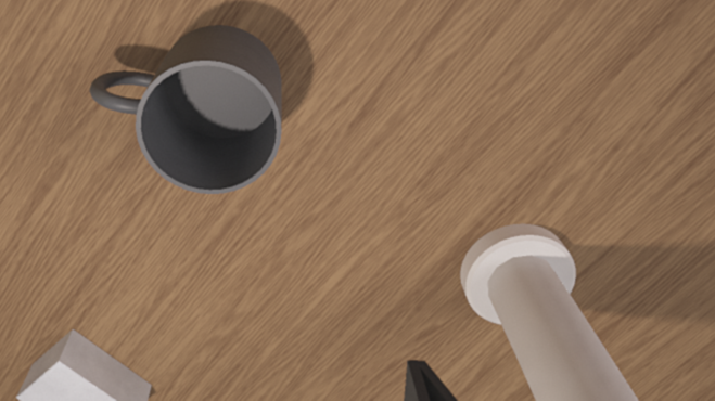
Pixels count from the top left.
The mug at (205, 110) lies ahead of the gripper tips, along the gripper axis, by thirty-five centimetres.
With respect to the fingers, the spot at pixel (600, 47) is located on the right.
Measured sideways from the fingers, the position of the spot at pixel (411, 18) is eleven centimetres right.
